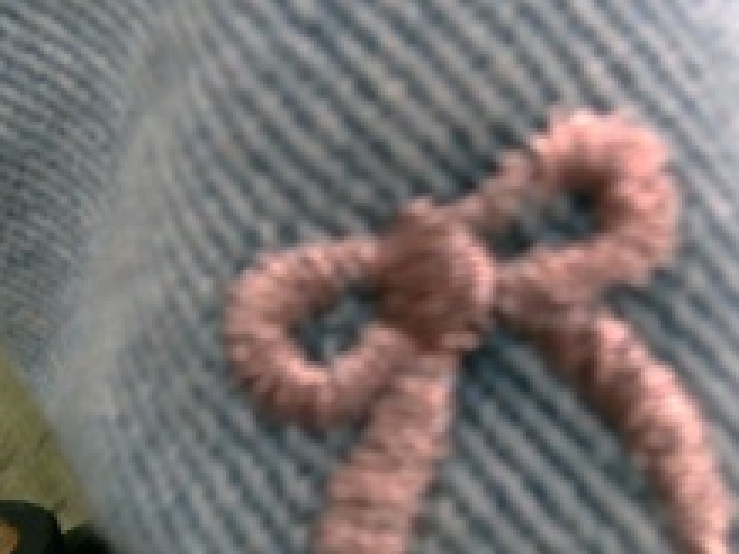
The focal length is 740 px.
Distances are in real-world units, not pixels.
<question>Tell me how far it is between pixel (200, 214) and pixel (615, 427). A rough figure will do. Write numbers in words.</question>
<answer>Three centimetres.</answer>
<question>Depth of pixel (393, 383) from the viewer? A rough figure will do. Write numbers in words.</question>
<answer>Five centimetres.</answer>
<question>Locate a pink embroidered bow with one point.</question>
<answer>(460, 309)</answer>
